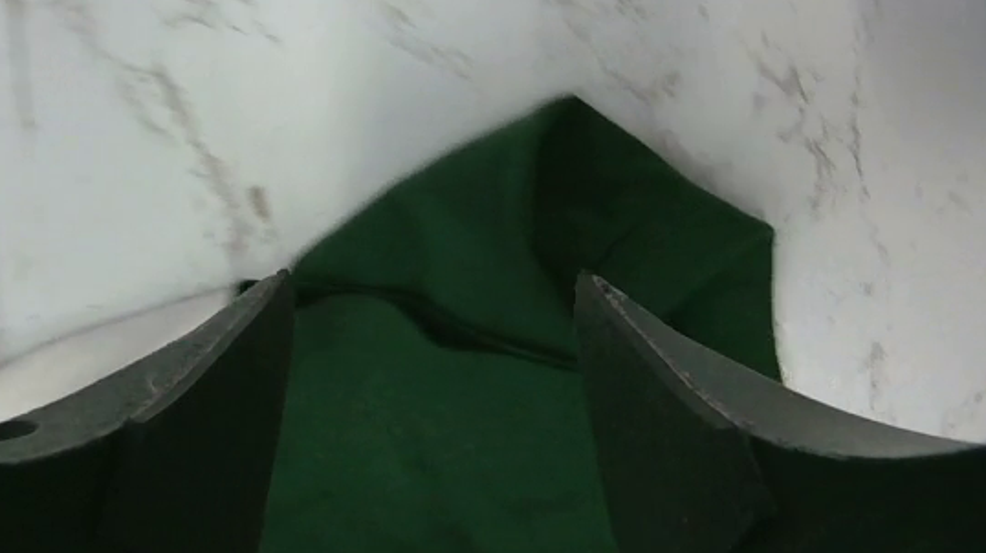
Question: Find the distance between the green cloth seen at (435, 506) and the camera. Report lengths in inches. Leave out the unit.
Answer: 9.5

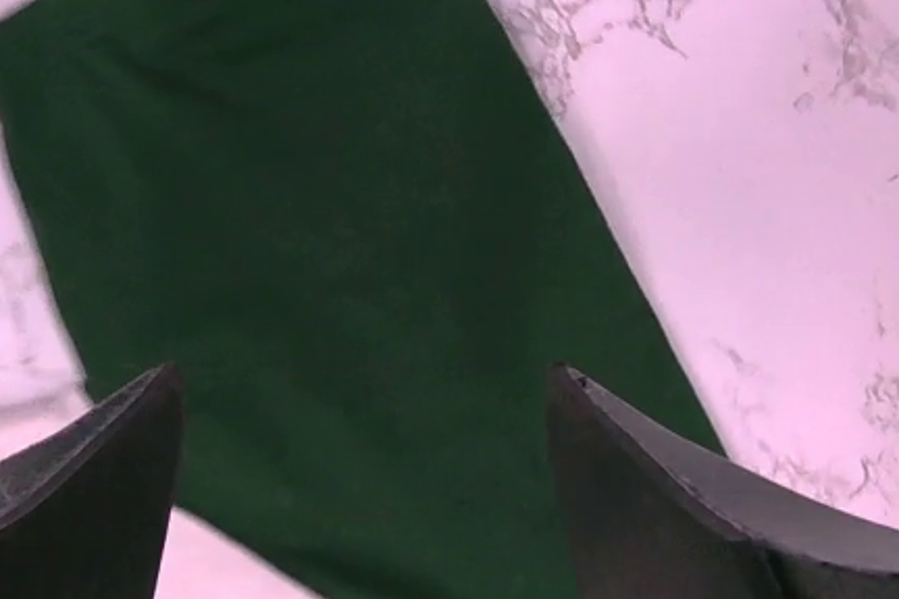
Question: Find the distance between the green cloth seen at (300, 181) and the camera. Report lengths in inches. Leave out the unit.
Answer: 11.5

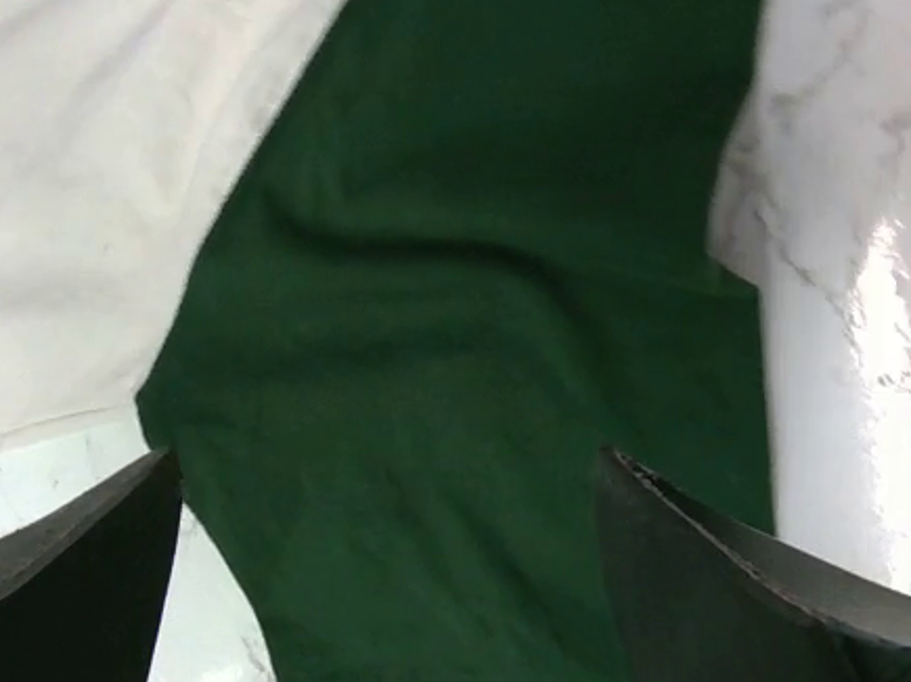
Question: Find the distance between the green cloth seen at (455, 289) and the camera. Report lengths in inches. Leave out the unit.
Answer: 10.0

